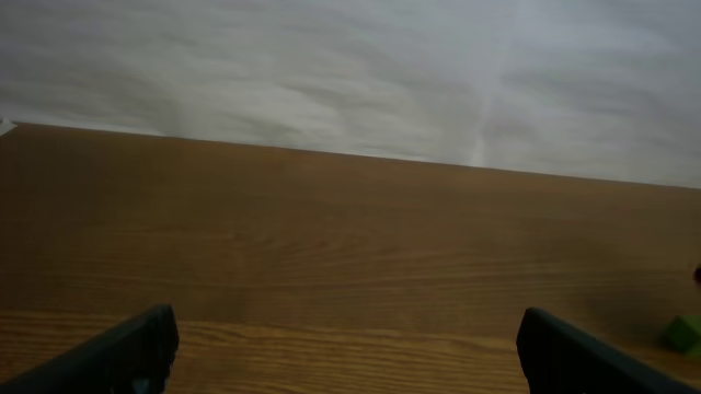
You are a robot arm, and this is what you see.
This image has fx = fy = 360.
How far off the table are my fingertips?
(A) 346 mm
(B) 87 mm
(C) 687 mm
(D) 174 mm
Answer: (D) 174 mm
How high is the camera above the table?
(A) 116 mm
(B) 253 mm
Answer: (B) 253 mm
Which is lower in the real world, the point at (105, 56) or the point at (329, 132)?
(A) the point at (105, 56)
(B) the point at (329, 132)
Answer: (B) the point at (329, 132)
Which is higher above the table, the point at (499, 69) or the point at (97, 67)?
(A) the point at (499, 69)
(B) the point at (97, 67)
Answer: (A) the point at (499, 69)
